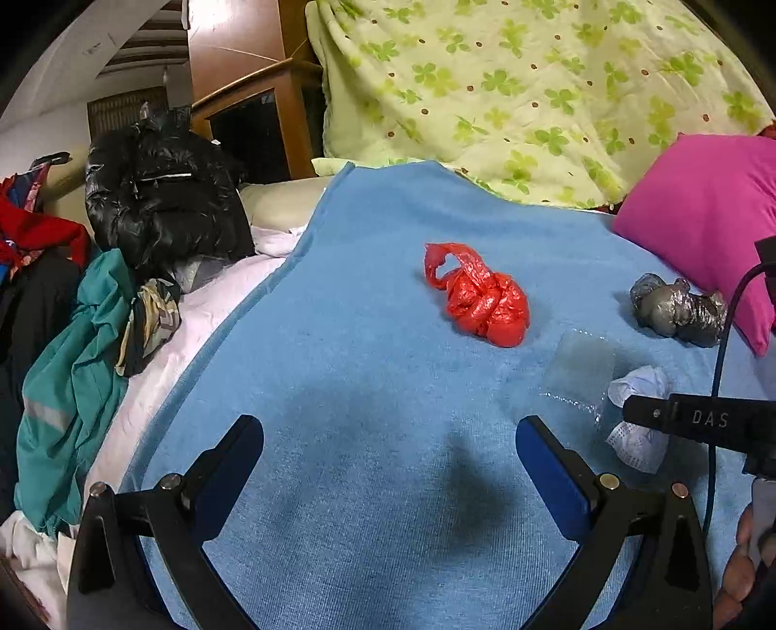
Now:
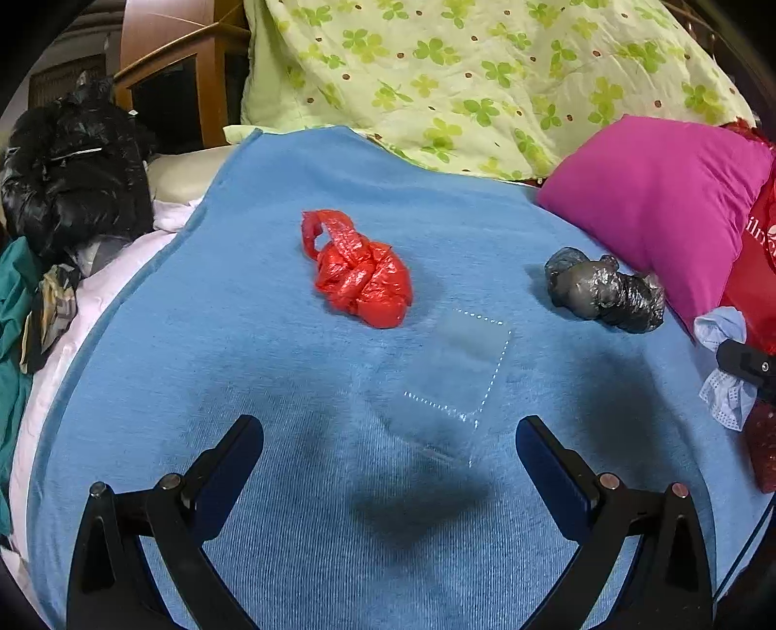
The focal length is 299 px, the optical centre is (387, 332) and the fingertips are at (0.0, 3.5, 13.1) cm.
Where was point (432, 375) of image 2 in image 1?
[556, 387]
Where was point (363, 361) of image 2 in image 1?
[493, 375]
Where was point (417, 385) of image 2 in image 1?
[545, 395]
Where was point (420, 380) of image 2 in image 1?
[547, 391]
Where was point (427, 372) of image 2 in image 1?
[551, 384]
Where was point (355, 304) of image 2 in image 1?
[485, 325]
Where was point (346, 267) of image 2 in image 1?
[476, 294]
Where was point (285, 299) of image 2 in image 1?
[413, 321]
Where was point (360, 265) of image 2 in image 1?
[489, 292]
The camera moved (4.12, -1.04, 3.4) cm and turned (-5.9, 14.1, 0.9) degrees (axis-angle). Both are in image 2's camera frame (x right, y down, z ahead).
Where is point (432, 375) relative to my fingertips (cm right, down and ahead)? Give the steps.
In image 1: (556, 387)
Lens distortion: too large to triangulate
Depth ≈ 14.2 cm
Right of the camera = (x - centre x) × depth / focal length = (432 - 387) × 14.2 / 299 = 2.1 cm
Down from the camera = (y - centre y) × depth / focal length = (375 - 332) × 14.2 / 299 = 2.0 cm
Offset = (right, down, depth) - fingertips = (2.1, 2.0, 14.2) - (0.0, 3.5, 13.1) = (2.1, -1.5, 1.1) cm
Between the fingers? maybe
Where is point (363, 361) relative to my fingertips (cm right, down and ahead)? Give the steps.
In image 1: (493, 375)
Lens distortion: too large to triangulate
Depth ≈ 19.6 cm
Right of the camera = (x - centre x) × depth / focal length = (363 - 387) × 19.6 / 299 = -1.6 cm
Down from the camera = (y - centre y) × depth / focal length = (361 - 332) × 19.6 / 299 = 1.9 cm
Offset = (right, down, depth) - fingertips = (-1.6, 1.9, 19.6) - (0.0, 3.5, 13.1) = (-1.6, -1.6, 6.5) cm
Between the fingers? no
